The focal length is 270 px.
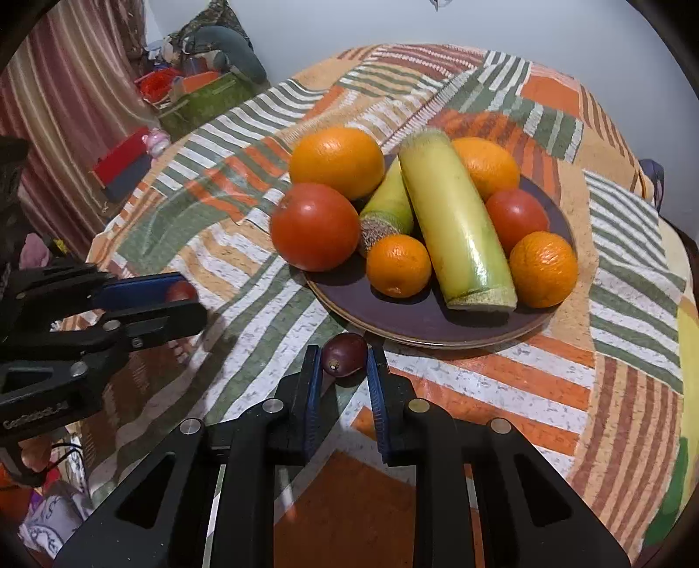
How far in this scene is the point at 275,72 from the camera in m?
1.12

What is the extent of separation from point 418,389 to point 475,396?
2.8 cm

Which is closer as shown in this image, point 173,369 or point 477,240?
point 477,240

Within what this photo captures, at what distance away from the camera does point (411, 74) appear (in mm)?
335

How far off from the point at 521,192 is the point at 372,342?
0.12 metres

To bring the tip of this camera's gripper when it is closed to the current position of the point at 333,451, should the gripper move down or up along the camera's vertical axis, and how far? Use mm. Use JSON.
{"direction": "down", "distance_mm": 36}

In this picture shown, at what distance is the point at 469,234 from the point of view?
0.364 ft

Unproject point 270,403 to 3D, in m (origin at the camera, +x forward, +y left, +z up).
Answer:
(0.078, 0.023, -0.036)

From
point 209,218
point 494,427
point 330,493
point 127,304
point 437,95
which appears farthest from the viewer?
point 437,95

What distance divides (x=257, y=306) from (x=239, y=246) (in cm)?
5.8

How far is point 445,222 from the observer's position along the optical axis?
0.12m

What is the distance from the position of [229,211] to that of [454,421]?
0.24m

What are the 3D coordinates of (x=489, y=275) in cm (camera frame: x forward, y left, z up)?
(10.3, -6.3, 0.6)

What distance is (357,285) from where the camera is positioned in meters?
0.16

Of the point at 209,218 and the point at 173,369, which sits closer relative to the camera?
the point at 173,369

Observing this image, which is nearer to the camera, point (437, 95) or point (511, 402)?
point (511, 402)

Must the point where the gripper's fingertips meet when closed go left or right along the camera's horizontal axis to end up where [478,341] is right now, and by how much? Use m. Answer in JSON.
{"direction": "right", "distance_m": 0.059}

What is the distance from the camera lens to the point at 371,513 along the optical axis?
83mm

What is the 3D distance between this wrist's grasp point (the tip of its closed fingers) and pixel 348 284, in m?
0.05

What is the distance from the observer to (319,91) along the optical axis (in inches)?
13.92

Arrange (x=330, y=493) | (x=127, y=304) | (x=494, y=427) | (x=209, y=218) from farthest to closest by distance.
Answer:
(x=209, y=218) > (x=127, y=304) > (x=330, y=493) > (x=494, y=427)

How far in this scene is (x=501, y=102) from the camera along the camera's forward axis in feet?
0.89

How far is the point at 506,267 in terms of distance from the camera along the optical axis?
10.5 cm

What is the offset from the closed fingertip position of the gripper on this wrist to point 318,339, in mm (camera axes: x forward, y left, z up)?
(12, 14, 10)

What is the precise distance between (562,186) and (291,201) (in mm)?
241

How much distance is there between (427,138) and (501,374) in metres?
0.13

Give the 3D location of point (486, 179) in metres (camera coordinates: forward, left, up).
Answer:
(0.145, -0.092, 0.071)
